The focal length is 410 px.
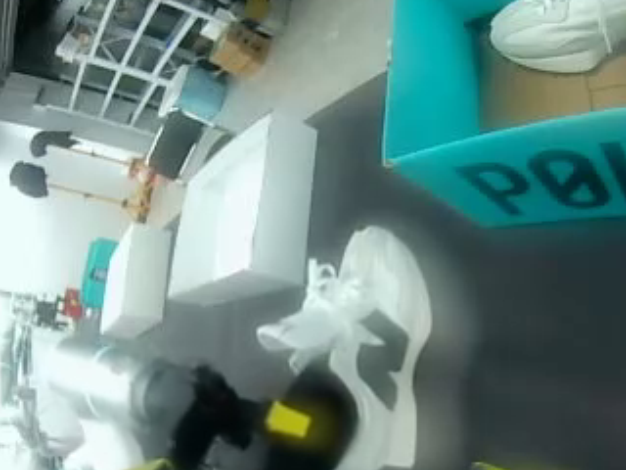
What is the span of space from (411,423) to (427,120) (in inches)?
12.56

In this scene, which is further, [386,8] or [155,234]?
[386,8]

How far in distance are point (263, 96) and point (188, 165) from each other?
1262 millimetres

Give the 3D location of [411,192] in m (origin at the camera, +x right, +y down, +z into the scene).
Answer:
(0.124, -0.056, 0.515)

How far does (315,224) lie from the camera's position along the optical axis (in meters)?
0.663

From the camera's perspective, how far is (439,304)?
0.436 m

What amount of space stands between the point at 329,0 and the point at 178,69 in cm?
177.2

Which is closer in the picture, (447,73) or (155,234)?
(447,73)

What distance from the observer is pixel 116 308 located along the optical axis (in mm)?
1206

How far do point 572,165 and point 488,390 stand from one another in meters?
0.229

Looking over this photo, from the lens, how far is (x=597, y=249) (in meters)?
0.309

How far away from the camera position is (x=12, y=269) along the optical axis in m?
3.540

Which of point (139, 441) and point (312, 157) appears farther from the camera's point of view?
point (312, 157)

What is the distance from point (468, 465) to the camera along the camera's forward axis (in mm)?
342

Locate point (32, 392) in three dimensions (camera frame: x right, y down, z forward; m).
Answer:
(-2.453, 1.214, 2.774)

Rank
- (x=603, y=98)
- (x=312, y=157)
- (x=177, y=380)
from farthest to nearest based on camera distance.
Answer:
1. (x=312, y=157)
2. (x=177, y=380)
3. (x=603, y=98)

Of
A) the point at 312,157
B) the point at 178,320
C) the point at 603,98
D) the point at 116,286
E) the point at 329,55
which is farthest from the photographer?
the point at 329,55

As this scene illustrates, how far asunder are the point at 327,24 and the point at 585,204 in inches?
103.39

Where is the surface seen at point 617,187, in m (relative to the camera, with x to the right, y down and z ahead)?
(0.229, -0.049, 0.253)

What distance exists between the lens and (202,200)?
92.6 cm

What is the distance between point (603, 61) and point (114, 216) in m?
4.844

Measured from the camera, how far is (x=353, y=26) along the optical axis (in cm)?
226.4

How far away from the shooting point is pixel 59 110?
13.811 ft
